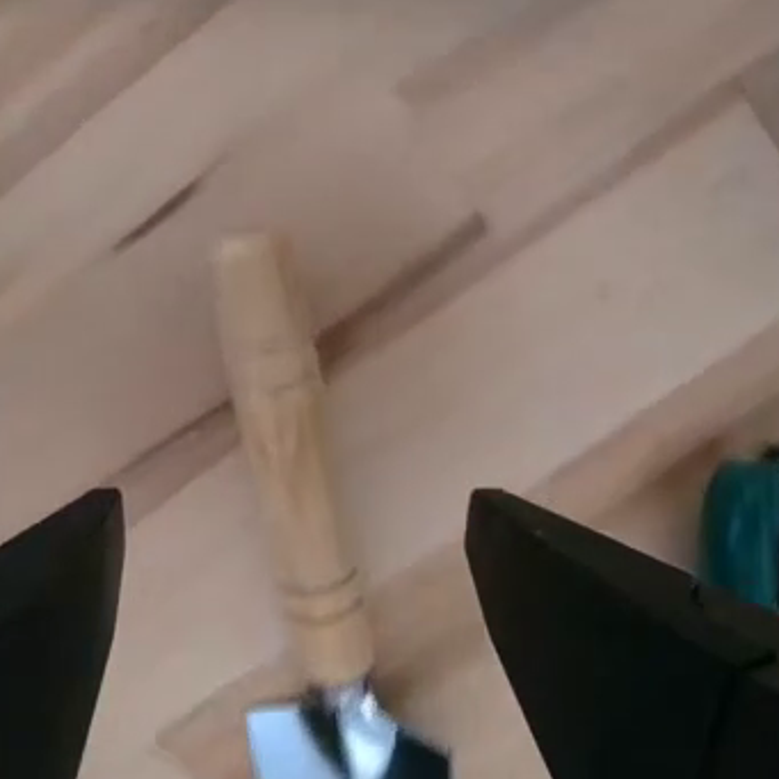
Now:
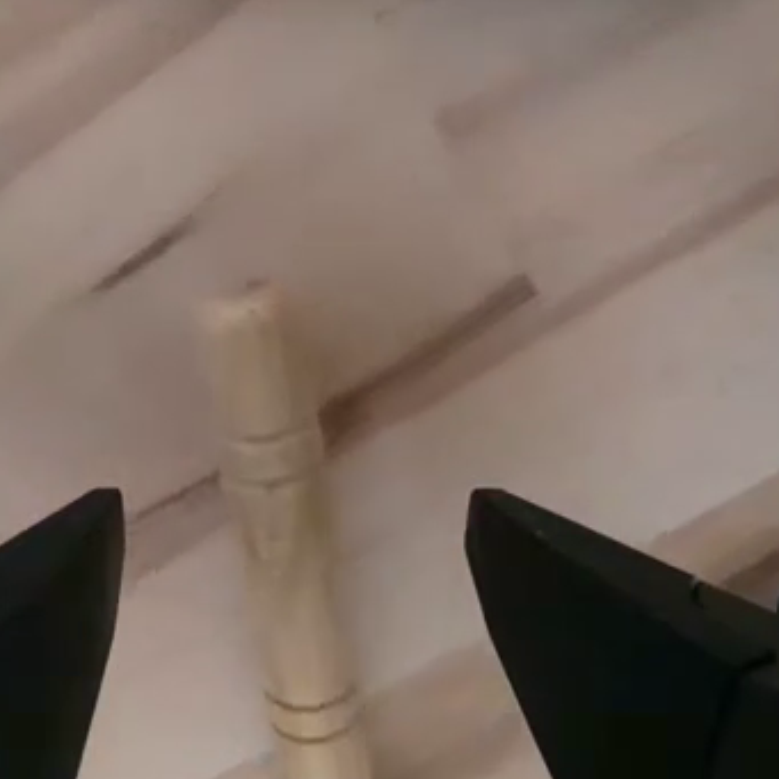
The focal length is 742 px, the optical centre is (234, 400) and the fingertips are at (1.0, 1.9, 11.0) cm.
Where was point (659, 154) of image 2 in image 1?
[579, 105]
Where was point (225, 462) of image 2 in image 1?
[235, 382]
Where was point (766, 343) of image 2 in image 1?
[681, 262]
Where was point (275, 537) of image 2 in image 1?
[283, 436]
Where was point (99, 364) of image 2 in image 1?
[123, 311]
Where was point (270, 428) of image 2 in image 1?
[274, 345]
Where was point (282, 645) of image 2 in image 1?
[292, 533]
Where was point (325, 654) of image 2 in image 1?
[331, 541]
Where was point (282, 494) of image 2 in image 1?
[287, 398]
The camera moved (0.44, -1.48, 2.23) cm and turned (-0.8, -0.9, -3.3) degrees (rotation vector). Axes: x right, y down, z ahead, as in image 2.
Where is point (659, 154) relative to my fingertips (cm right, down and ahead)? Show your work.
In image 1: (579, 105)
Lens distortion: small
With the camera's turn undone = (579, 105) rotated by (0.8, 0.9, 3.3) degrees = (612, 112)
Parallax in x = 612 − 659 = -47 px
Pixels from centre = 612 − 234 = 378 px
Depth = (focal length × move right − pixels from centre × move ahead) ÷ parallax = (742 × 0.44 − 378 × 2.23) ÷ (-47) = (326.48 − 842.94) ÷ (-47) = -516.46 ÷ (-47) = 11.0 cm
Right of the camera = (x − centre x) × depth ÷ focal length = (659 − 234) × 11.0 ÷ 742 = 6.3 cm
Down from the camera = (y − centre y) × depth ÷ focal length = (154 − 400) × 11.0 ÷ 742 = -3.6 cm
From the fingertips = (right, down, depth) − fingertips = (6.3, -3.6, 11.0) − (1.0, 1.9, 11.0) = (5.3, -5.5, 0.0) cm
Would closing now pinch that exact spot? no
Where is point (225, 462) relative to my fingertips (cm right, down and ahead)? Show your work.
In image 1: (235, 382)
Lens distortion: small
With the camera's turn undone = (235, 382) rotated by (0.8, 0.9, 3.3) degrees = (248, 372)
Parallax in y = 372 − 462 = -90 px
Pixels from centre = 372 − 400 = -28 px
Depth = (focal length × move down − pixels from centre × move ahead) ÷ parallax = (742 × (-1.48) − (-28) × 2.23) ÷ (-90) = (-1098.16 − (-62.44)) ÷ (-90) = -1035.72 ÷ (-90) = 11.5 cm
Right of the camera = (x − centre x) × depth ÷ focal length = (225 − 234) × 11.5 ÷ 742 = -0.1 cm
Down from the camera = (y − centre y) × depth ÷ focal length = (462 − 400) × 11.5 ÷ 742 = 1.0 cm
From the fingertips = (right, down, depth) − fingertips = (-0.1, 1.0, 11.5) − (1.0, 1.9, 11.0) = (-1.1, -0.9, 0.5) cm
Would closing now pinch that exact spot? maybe
